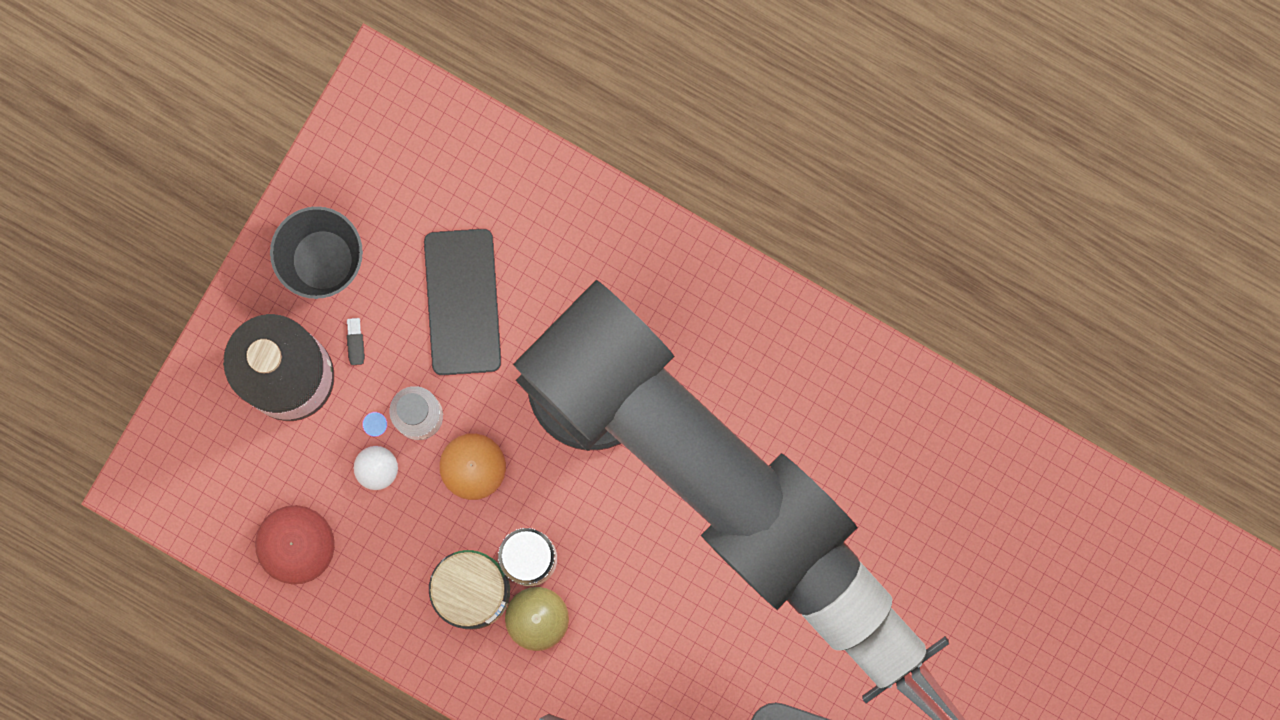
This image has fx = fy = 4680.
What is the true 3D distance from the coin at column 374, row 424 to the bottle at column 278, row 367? 0.30m
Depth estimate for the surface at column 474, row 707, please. 4.56m
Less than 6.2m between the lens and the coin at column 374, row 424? Yes
